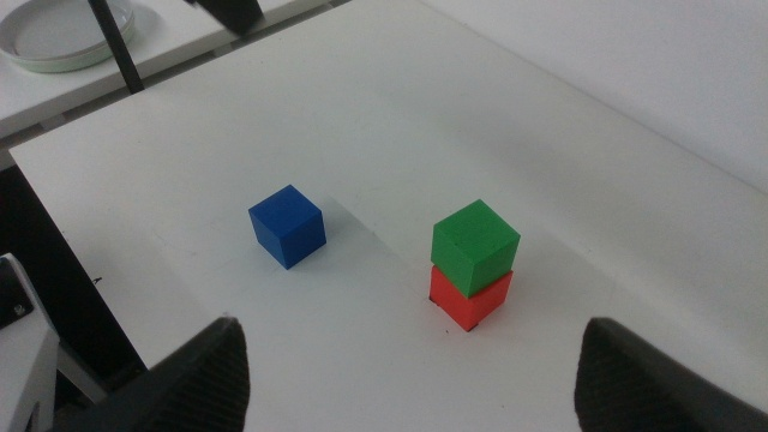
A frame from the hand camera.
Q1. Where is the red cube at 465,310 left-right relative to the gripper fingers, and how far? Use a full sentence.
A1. The left/right displacement of the red cube at 465,310 relative to the tool tip is 63 mm right.

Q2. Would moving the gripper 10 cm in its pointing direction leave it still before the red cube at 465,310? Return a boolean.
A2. True

